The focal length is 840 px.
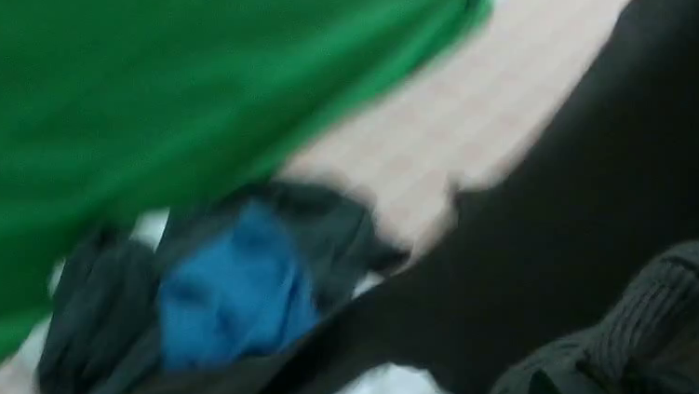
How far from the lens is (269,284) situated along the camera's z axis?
58.1 cm

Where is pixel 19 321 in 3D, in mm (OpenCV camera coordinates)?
(-270, 102, 669)

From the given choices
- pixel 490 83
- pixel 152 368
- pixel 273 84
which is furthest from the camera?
pixel 490 83

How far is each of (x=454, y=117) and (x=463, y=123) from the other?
0.045 ft

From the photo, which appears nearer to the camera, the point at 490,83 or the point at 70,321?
the point at 70,321

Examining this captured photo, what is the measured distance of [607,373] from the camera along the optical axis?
0.112 metres

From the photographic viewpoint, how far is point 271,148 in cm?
78.3

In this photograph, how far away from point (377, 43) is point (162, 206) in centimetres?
26.2

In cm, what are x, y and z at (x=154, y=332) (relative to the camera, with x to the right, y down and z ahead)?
(-14.2, 9.8, 59.8)

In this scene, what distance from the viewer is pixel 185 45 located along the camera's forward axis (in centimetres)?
66.8

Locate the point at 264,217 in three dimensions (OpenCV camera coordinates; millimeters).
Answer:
(-64, 15, 629)

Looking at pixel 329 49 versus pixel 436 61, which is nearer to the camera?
pixel 329 49

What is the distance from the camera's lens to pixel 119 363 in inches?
23.76

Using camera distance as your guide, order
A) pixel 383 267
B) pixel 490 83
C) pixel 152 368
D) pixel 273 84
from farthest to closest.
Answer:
1. pixel 490 83
2. pixel 273 84
3. pixel 383 267
4. pixel 152 368

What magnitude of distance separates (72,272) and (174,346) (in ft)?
0.481

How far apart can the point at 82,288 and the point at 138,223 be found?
0.277 ft

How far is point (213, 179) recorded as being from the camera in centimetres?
74.9

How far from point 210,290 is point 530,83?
0.398 m

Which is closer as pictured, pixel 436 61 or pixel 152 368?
pixel 152 368

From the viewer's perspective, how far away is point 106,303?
626mm

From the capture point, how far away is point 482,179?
28.75 inches

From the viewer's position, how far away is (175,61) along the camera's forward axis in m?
0.668

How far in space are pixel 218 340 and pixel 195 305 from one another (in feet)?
0.113
